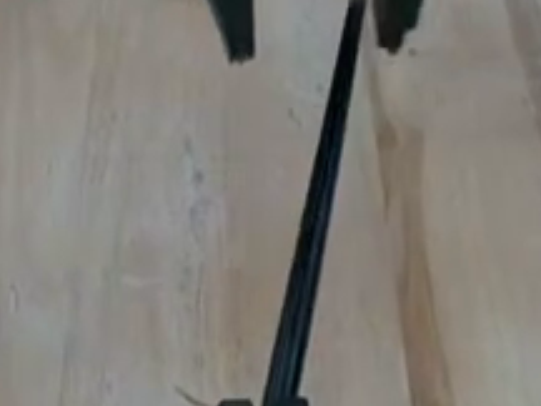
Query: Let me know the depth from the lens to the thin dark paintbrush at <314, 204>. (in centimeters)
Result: I'd say 24.5cm.
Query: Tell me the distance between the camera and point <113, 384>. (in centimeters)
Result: About 22.1cm from the camera.
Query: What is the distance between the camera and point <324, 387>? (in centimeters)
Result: That's 21.6cm.
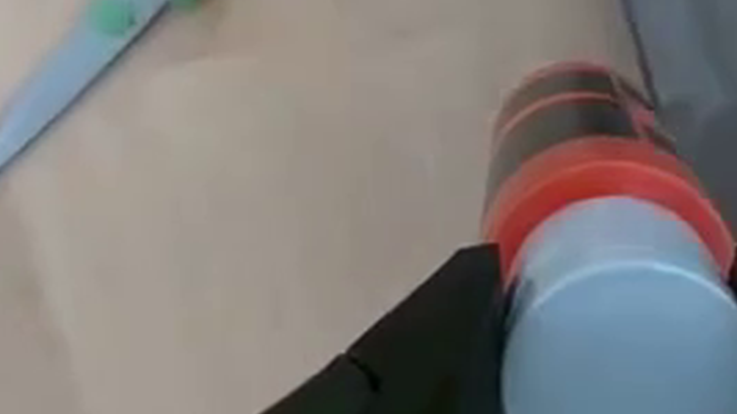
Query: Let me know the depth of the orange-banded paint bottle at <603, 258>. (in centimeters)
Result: I'd say 8.5cm.
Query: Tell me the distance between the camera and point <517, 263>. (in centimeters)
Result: About 10.0cm from the camera.
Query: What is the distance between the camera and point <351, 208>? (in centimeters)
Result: That's 26.2cm.
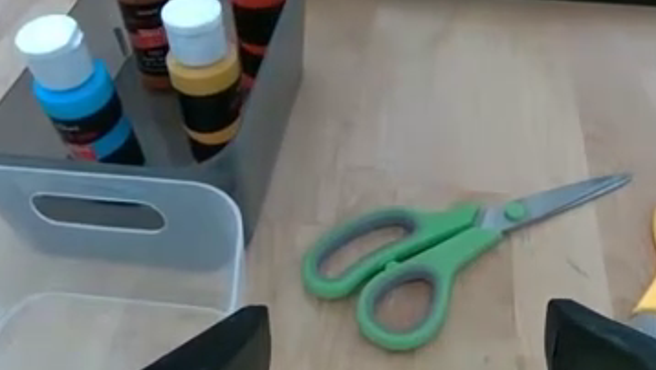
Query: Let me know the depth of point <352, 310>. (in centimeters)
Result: I'd say 28.5cm.
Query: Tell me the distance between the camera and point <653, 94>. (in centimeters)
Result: About 37.8cm from the camera.
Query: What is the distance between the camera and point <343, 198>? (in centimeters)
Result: That's 33.3cm.
